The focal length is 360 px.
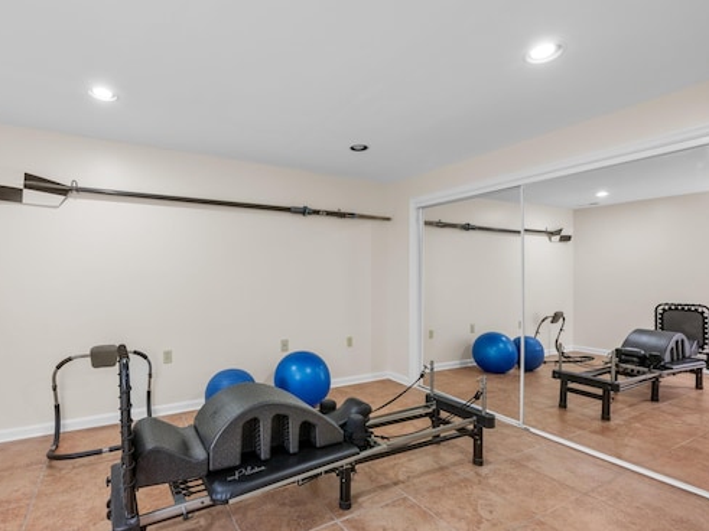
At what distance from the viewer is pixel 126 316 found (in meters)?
3.12

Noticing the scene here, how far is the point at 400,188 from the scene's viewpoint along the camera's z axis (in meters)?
4.84

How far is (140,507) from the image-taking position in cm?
199

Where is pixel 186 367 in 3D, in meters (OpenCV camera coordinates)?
(-1.70, 1.03, 3.41)

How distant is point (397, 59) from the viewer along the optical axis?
2156 mm

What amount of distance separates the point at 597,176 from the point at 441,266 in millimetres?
1852

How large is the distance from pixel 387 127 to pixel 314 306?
2188 mm

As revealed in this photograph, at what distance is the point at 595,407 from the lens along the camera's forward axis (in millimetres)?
3668

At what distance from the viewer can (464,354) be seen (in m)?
4.55

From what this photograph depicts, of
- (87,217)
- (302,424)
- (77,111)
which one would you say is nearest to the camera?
(302,424)

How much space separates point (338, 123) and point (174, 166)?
1.71 meters

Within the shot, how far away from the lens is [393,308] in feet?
15.8

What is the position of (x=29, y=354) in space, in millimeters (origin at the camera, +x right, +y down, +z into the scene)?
(-2746, 749, 2696)

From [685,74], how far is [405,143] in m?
1.84

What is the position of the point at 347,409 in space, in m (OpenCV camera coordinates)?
(-0.06, 0.94, 2.33)

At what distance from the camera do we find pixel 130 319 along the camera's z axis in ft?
10.3

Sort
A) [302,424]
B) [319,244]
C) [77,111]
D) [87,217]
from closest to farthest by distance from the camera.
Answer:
[302,424], [77,111], [87,217], [319,244]

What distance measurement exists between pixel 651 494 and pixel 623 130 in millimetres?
2440

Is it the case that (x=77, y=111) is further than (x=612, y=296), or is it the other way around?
(x=612, y=296)

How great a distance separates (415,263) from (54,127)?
391 cm

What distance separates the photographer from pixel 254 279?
387 centimetres

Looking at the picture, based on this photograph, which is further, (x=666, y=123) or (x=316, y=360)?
(x=316, y=360)

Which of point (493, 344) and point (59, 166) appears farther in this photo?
point (493, 344)
